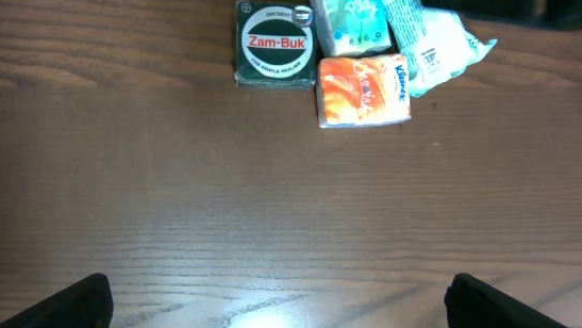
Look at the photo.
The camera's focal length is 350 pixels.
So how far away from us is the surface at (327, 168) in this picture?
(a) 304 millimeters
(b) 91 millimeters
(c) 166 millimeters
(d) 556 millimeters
(a)
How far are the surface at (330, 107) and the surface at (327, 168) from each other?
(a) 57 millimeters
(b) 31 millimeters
(a)
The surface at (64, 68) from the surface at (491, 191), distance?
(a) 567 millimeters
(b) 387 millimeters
(b)
